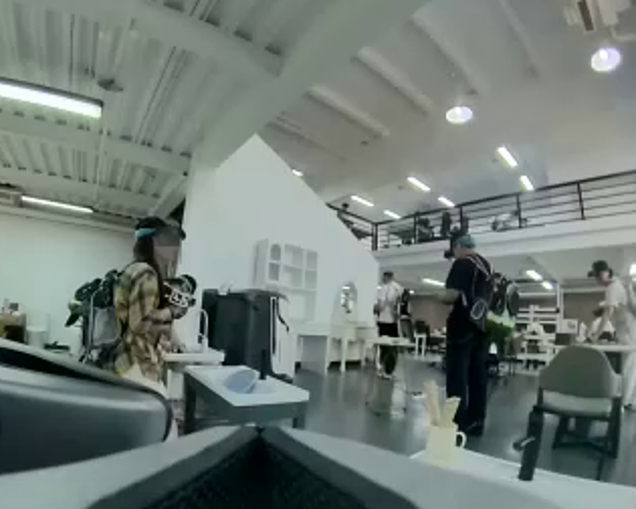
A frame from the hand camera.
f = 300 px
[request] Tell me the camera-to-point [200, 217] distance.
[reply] Approx. 3.06m.
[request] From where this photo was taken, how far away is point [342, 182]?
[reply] Approx. 9.35m.
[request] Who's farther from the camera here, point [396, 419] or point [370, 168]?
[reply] Point [370, 168].
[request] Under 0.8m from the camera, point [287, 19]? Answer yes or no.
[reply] No.
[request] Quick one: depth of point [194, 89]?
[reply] Approx. 2.22m.
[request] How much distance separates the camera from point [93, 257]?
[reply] Approx. 4.52m.
